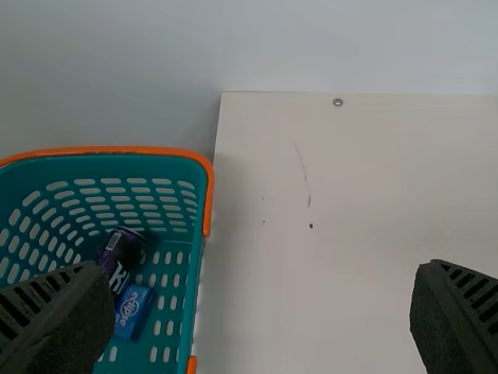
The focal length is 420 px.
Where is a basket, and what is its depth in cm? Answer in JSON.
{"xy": [40, 215], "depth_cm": 53.5}
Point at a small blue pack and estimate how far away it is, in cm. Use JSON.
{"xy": [132, 306], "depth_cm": 57.4}
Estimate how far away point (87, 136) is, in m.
0.672
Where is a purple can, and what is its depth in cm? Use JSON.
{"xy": [123, 252], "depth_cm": 58.0}
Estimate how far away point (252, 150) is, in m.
0.552
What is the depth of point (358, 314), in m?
0.452
